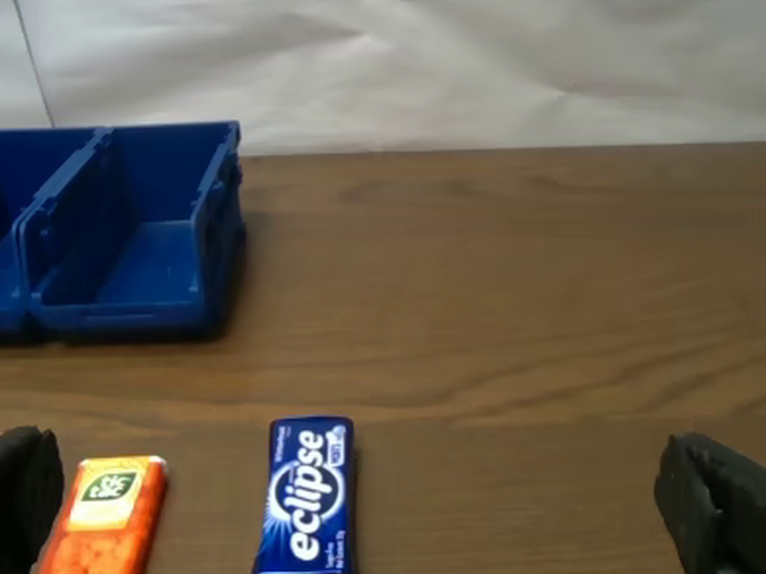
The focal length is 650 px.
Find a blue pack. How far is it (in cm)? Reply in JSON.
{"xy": [305, 535], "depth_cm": 24.7}
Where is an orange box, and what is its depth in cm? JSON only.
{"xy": [105, 525], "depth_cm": 25.9}
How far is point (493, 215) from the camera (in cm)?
50.5
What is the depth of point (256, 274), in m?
0.44
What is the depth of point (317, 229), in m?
0.49
